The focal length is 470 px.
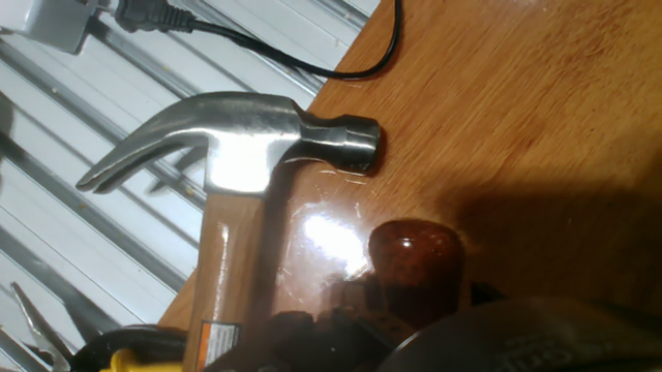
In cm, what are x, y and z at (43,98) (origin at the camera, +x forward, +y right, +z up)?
(28.4, -17.8, 5.4)

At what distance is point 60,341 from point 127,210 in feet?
0.276

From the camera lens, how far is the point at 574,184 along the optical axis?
245 millimetres

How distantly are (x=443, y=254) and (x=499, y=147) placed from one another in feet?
0.270

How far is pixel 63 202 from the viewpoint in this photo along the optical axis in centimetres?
27.7

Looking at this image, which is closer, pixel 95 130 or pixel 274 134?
pixel 274 134

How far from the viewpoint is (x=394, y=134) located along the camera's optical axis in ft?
0.843

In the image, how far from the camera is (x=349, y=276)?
9.97 inches

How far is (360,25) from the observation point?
266mm

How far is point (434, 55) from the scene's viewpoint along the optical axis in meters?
0.258

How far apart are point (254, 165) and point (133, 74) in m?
0.117

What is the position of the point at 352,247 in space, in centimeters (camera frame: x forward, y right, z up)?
(25.4, 0.8, -3.2)

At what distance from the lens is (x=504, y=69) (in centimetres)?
25.3

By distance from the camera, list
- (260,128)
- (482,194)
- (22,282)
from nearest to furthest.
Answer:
1. (260,128)
2. (482,194)
3. (22,282)

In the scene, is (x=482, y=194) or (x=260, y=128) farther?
(x=482, y=194)

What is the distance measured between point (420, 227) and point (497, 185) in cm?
6.8

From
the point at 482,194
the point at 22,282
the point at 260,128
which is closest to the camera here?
the point at 260,128

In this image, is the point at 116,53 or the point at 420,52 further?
the point at 116,53

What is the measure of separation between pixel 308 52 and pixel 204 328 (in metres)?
0.158

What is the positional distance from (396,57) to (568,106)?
0.311 feet

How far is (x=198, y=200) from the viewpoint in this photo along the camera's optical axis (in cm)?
26.8

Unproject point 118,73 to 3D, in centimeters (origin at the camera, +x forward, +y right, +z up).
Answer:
(28.0, -13.1, 6.8)

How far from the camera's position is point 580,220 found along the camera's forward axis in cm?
24.3
